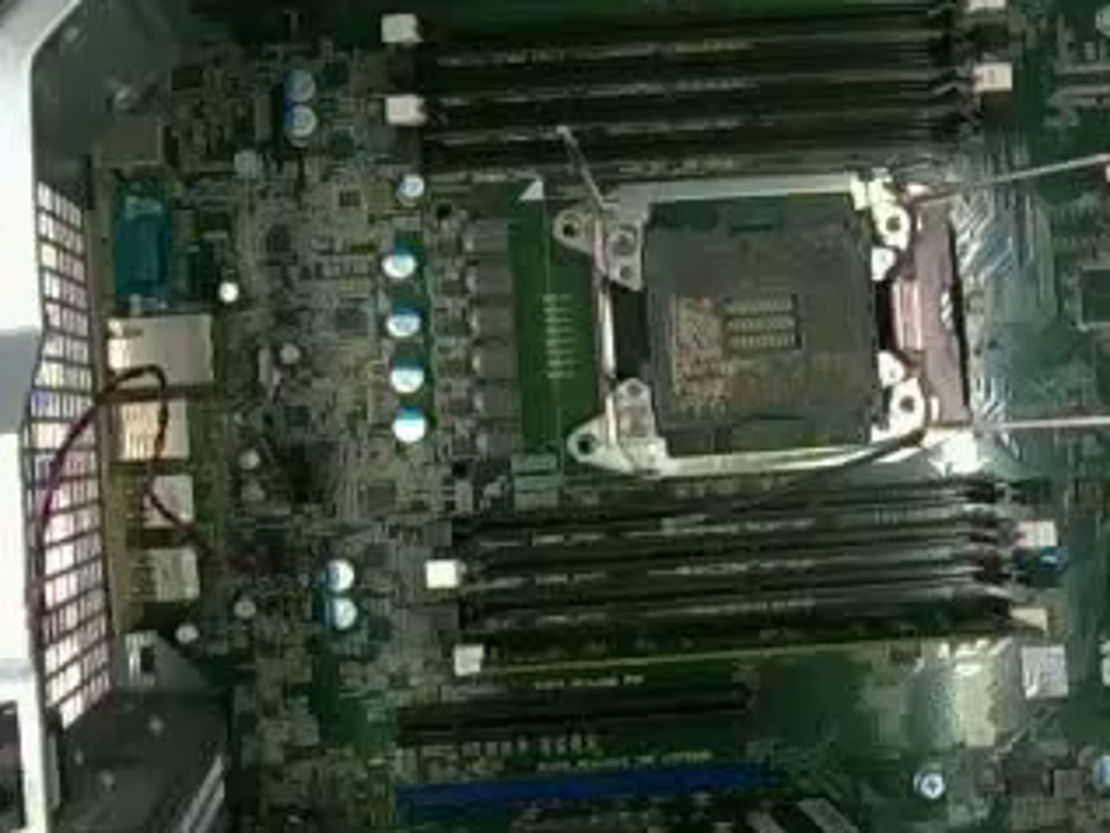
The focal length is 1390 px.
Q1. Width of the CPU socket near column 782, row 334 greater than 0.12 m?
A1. No.

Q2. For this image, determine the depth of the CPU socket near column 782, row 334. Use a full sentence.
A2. The CPU socket near column 782, row 334 is at a depth of 0.356 m.

